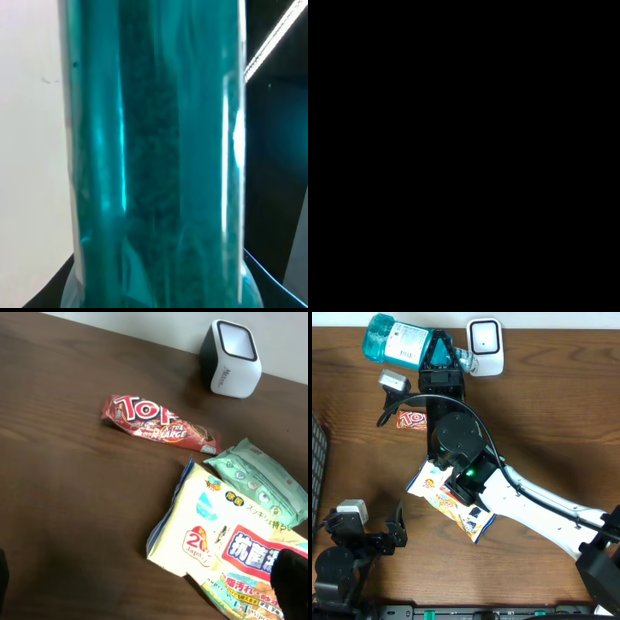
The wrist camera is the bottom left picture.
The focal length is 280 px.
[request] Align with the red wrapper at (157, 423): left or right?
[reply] right
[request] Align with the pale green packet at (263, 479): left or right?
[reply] right
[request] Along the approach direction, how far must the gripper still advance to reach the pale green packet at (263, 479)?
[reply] approximately 21.0 cm
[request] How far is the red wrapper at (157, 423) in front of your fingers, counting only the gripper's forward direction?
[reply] approximately 25.3 cm
